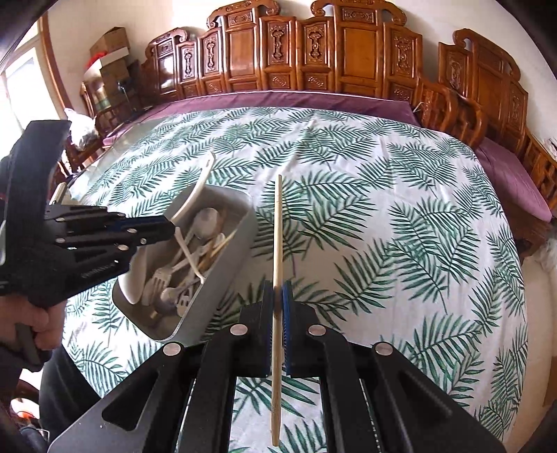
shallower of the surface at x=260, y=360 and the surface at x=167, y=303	The surface at x=260, y=360.
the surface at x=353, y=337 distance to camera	20.3 cm.
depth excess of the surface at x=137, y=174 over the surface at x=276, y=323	33.8 cm.
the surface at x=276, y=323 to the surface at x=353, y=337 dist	13.1 cm.
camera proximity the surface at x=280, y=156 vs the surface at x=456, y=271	The surface at x=456, y=271.
